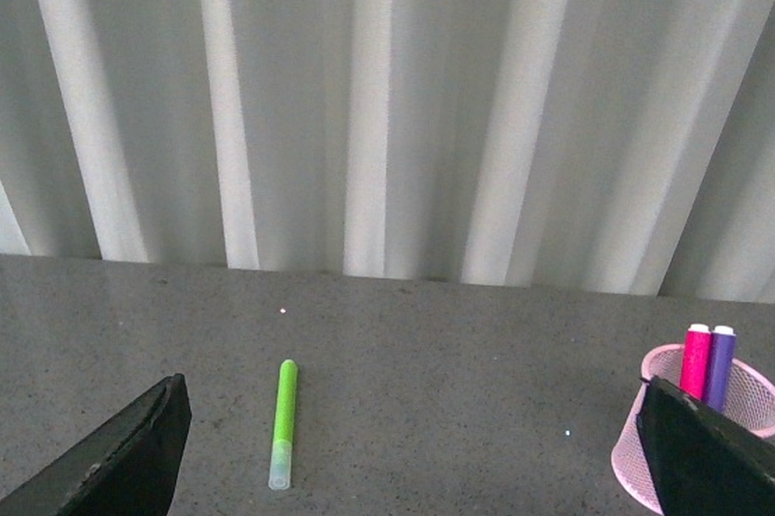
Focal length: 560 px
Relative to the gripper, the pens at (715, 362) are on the right.
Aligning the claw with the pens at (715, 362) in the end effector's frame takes 23 cm to the right and 16 cm down.
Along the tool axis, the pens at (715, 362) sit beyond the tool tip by 21 cm.
